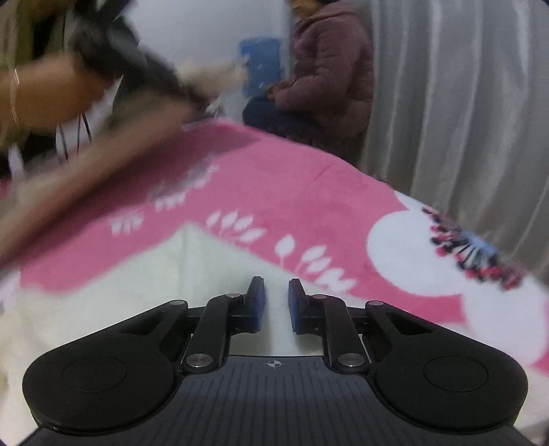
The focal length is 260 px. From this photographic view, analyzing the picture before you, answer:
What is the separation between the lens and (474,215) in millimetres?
761

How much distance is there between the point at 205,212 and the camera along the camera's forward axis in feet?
0.769

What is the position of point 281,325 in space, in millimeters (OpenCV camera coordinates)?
(4, 56, 139)

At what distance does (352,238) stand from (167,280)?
14.7 centimetres

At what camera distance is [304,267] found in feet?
0.594

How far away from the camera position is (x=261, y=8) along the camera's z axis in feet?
3.542

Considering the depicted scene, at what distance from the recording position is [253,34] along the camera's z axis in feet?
3.851

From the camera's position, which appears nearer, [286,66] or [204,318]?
[204,318]

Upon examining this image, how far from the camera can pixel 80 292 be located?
15.7cm

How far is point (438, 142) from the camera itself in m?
0.817

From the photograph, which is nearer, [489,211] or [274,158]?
[274,158]

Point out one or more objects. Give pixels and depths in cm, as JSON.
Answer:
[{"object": "pink flowered bedsheet", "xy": [309, 192], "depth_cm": 25.6}, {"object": "soft cream fleece garment", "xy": [137, 292], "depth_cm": 16.2}]

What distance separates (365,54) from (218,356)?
104.4 cm

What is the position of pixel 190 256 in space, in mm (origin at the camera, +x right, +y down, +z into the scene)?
(-64, 24, 188)

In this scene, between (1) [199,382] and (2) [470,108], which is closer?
(1) [199,382]

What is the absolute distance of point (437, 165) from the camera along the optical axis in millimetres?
860

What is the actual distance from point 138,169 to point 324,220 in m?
0.265

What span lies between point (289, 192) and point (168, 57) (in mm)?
1290
